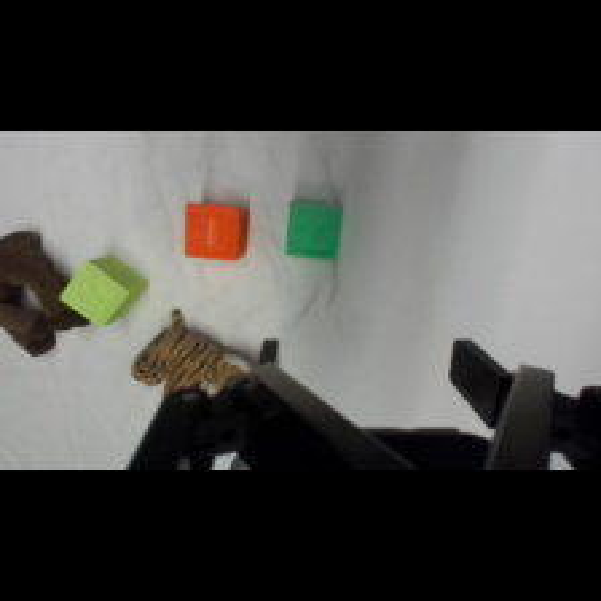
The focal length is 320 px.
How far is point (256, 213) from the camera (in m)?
0.376
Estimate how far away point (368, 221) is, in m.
0.379
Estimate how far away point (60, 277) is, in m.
0.392
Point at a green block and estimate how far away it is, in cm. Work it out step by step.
Location: (103, 291)
Opposite edges: (85, 315), (122, 266)
Size in the image = √((122 - 85)² + (315 - 266)²) = 61 px
Actual size ≈ 6.6 cm
Distance from the camera = focal length × actual size / size in the image = 320 × 6.6 / 61 = 34.6 cm
